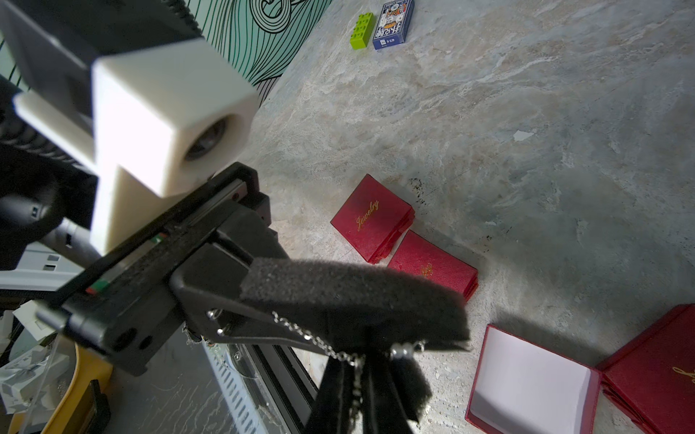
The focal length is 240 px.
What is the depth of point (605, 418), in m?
0.20
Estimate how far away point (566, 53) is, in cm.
31.5
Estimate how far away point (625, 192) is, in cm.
24.4
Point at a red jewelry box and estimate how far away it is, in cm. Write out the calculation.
Location: (375, 216)
Edge pixels: (353, 246), (393, 193)
Span in the image = √((393 - 353)² + (246 - 193)²) = 66 px
Physical span ≈ 8.3 cm
Distance from the camera = focal length · physical span / span in the image = 240 · 8.3 / 66 = 30.2 cm
